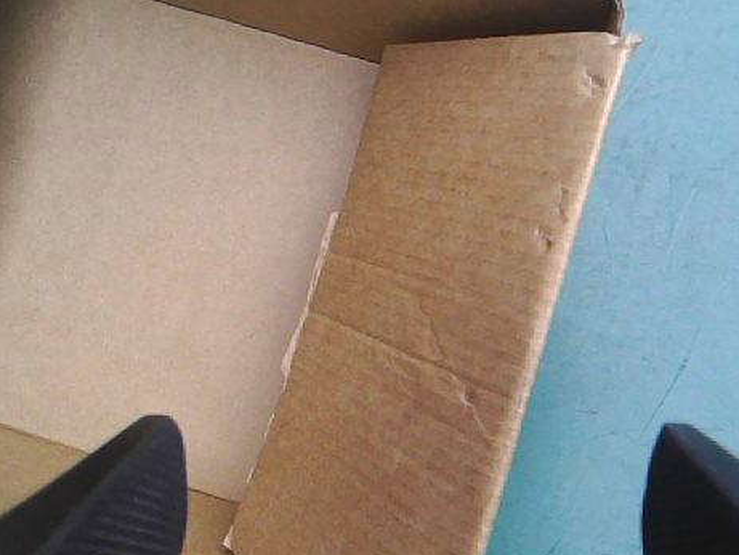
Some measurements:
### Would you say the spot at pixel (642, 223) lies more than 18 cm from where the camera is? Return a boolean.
True

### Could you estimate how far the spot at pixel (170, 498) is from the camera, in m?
Roughly 0.116 m from the viewpoint.

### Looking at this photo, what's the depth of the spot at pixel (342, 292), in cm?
Close to 26.0 cm.

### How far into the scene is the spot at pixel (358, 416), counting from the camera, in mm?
It's 238 mm away.

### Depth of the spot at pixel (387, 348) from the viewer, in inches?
The spot at pixel (387, 348) sits about 9.3 in away.

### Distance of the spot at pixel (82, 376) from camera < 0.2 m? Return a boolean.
False

